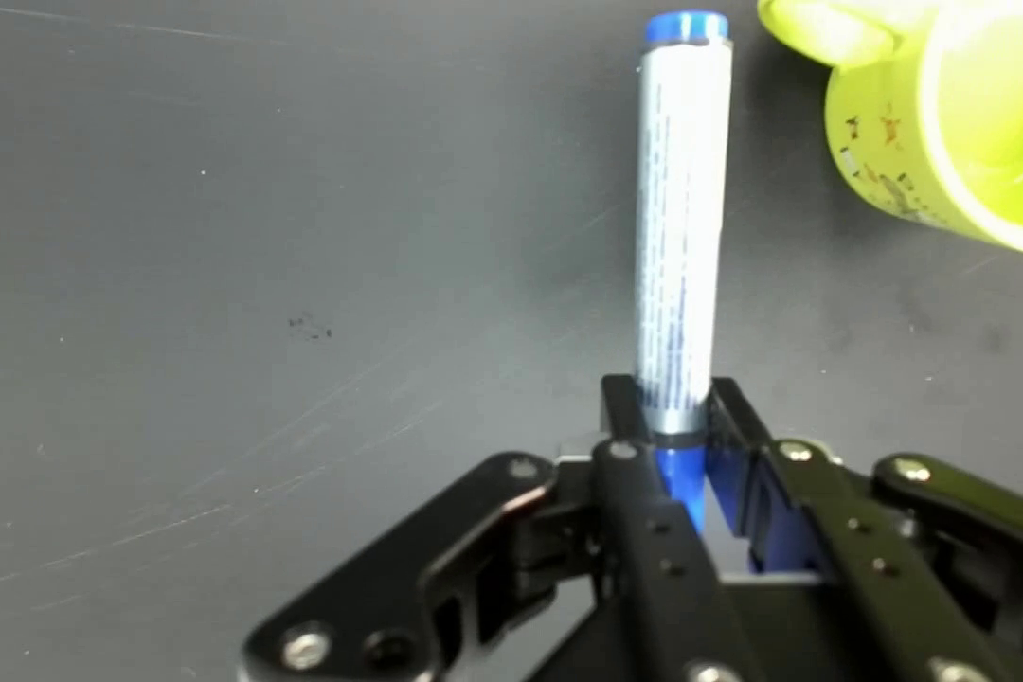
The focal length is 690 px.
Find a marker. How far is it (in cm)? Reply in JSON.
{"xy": [683, 227], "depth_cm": 14.9}
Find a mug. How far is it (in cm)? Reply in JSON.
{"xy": [890, 142], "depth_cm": 18.7}
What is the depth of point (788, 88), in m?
0.253
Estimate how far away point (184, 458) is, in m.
0.332
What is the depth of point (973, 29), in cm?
23.2
